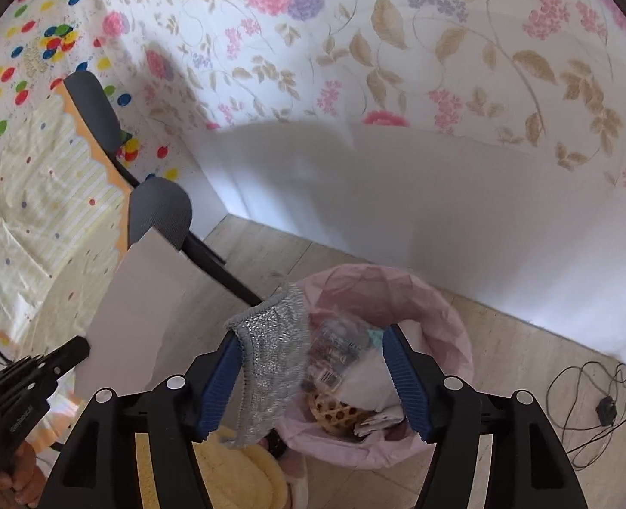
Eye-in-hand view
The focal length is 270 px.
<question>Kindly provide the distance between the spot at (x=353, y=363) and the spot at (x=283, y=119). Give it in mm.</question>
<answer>463 mm</answer>
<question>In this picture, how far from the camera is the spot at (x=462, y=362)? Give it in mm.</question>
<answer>260 mm</answer>
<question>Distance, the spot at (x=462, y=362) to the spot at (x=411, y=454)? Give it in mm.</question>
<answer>123 mm</answer>
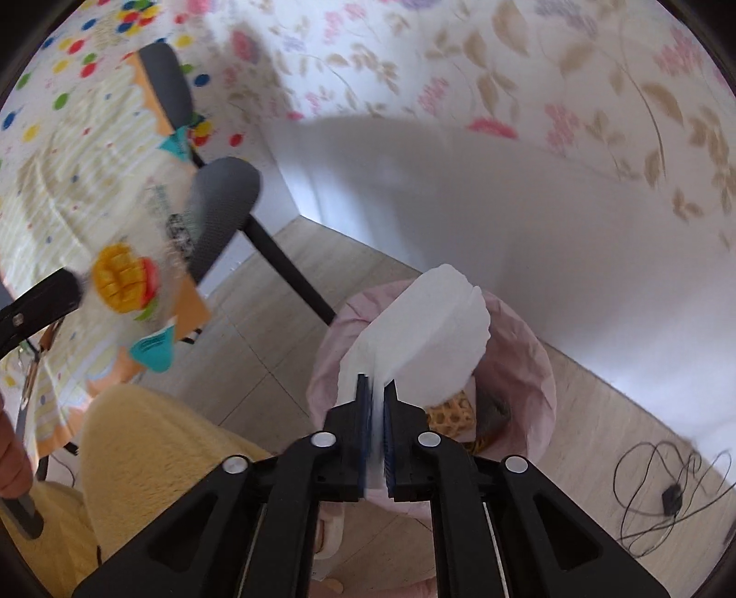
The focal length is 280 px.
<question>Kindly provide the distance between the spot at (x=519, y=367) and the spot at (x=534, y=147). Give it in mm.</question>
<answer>284 mm</answer>
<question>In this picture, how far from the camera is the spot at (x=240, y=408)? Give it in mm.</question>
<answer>644 mm</answer>
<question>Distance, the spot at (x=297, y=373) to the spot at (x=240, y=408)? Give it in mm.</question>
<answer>185 mm</answer>
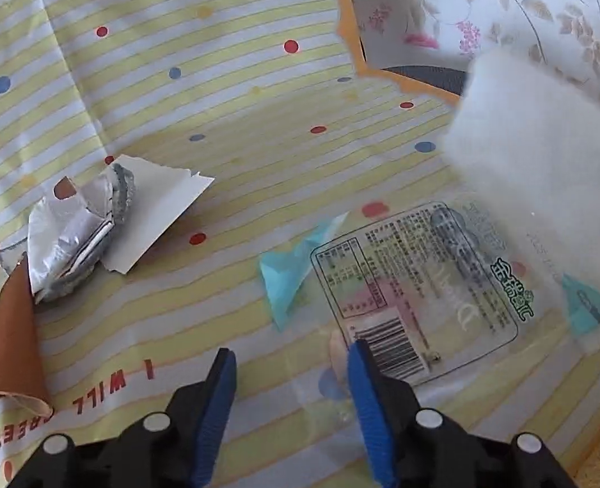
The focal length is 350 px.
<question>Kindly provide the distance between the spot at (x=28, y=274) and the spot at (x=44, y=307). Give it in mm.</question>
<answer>32 mm</answer>
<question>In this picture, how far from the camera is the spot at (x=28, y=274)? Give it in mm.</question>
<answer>168 mm</answer>
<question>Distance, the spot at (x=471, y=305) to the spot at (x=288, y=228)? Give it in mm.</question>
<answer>100 mm</answer>
